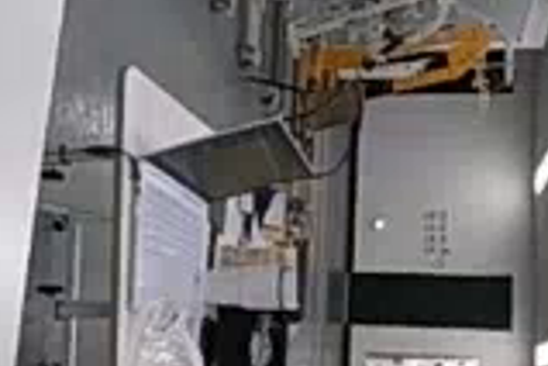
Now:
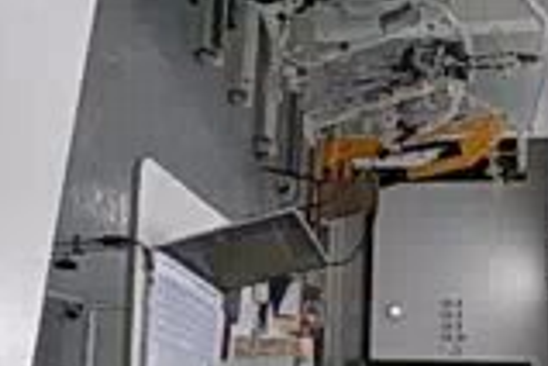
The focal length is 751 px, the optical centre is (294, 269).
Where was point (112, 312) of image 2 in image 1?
[99, 222]
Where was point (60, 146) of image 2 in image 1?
[47, 53]
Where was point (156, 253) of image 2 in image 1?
[142, 163]
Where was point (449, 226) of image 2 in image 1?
[435, 139]
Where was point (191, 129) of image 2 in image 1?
[173, 37]
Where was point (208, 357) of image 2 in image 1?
[195, 265]
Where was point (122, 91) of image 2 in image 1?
out of view
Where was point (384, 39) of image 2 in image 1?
out of view
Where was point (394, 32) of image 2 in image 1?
out of view
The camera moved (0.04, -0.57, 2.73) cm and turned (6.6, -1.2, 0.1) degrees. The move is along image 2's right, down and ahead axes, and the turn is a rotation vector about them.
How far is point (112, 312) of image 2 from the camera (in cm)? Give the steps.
Same point in image 1: (99, 222)
Lens distortion: small
Without the rotation = (99, 222) rotated by (-6.6, 1.2, -0.1) degrees = (116, 309)
Parallax in x = 116 - 112 = 4 px, too small to triangulate
Depth ≈ 259.4 cm
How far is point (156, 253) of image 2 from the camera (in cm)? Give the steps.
Same point in image 1: (142, 163)
Lens distortion: small
Without the rotation = (142, 163) rotated by (-6.6, 1.2, -0.1) degrees = (160, 251)
Parallax in x = 160 - 156 = 4 px, too small to triangulate
Depth ≈ 117.3 cm
